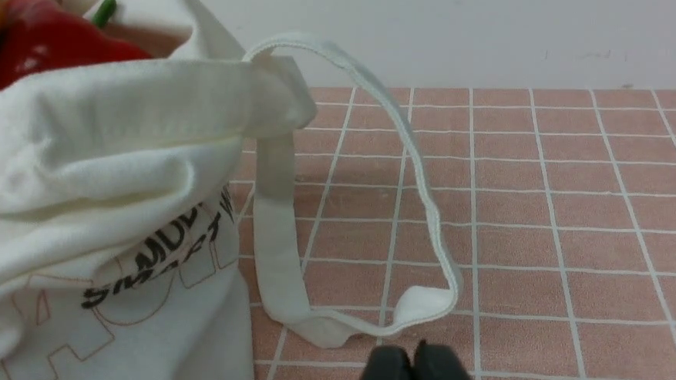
Q: Estimate the camera's range to pixel (418, 323).
A: 0.674 metres
B: 0.342 metres
A: B
Q: From pixel (302, 29), how far is pixel (436, 359)?
A: 0.773 metres
B: 0.495 metres
C: 0.317 metres
A: B
Q: Please determine whether pixel (594, 193) is closer to the camera than pixel (302, 29).
A: No
B: Yes
A: B
Q: How far into the scene is pixel (368, 151), counting from the camera?
A: 0.507 metres
B: 0.216 metres
C: 0.331 metres
A: A
Q: Is pixel (355, 219) more remote from the camera than pixel (401, 329)?
A: No
B: Yes
A: B
